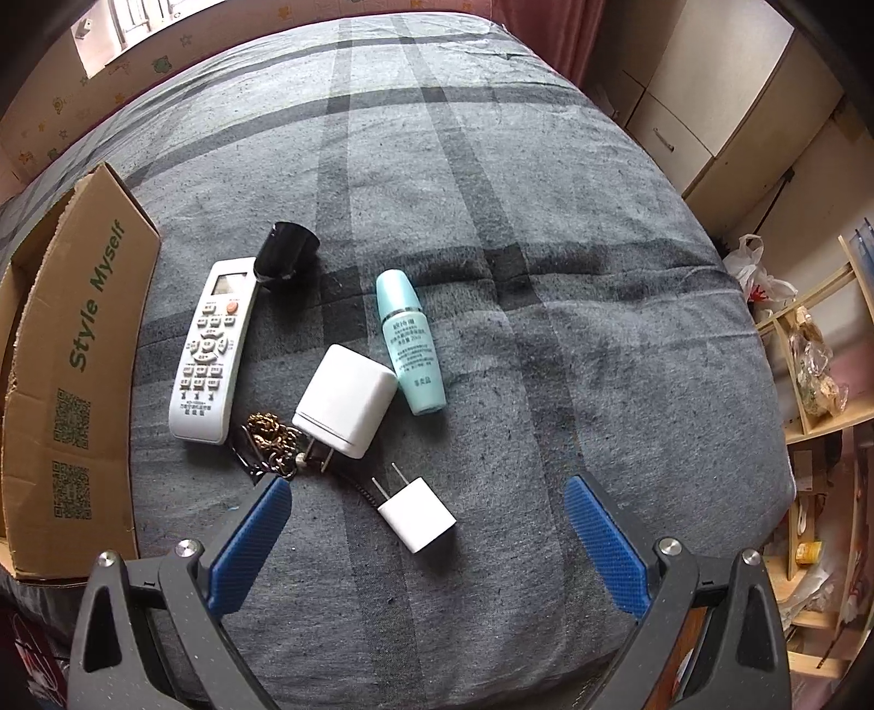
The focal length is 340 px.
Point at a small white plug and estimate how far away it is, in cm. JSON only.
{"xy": [417, 514], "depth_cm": 15.1}
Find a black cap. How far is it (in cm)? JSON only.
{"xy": [285, 253], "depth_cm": 18.9}
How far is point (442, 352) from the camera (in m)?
0.197
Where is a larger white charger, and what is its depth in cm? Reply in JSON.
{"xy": [346, 402], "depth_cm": 16.7}
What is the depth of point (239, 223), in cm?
22.9
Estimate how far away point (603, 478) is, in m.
0.174
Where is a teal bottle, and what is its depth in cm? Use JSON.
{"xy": [410, 342], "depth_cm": 17.9}
